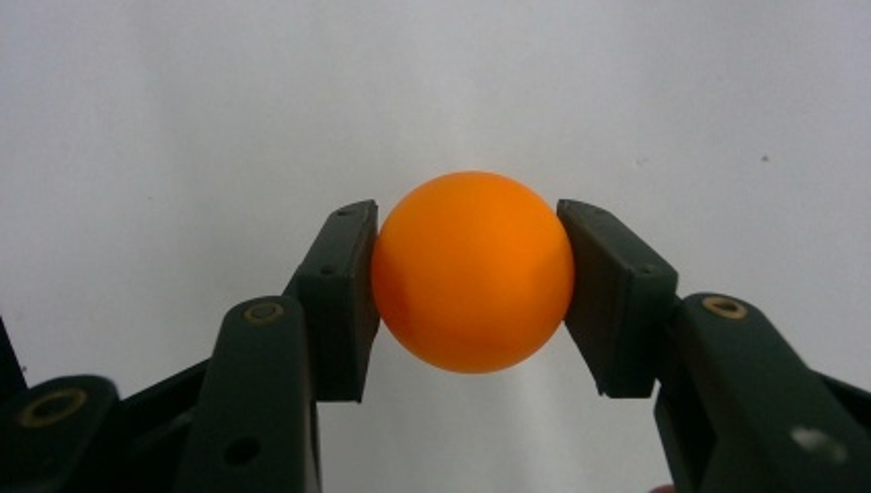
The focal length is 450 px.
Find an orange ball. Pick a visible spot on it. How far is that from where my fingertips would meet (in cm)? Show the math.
Where the fingertips would meet: at (470, 272), depth ≈ 11.2 cm
Orange ball: at (473, 266), depth ≈ 8.6 cm
Forward = object depth - fingertip depth = 8.6 - 11.2 = -2.6 cm
Right of the fingertips ≈ -0.1 cm
Down from the fingertips ≈ -0.3 cm
Distance = sqrt(forward^2 + right^2 + down^2) = sqrt((-2.6)^2 + (-0.1)^2 + (-0.3)^2) = 2.6 cm
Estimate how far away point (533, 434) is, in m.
0.170
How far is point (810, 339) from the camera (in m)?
0.169
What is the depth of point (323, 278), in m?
0.076
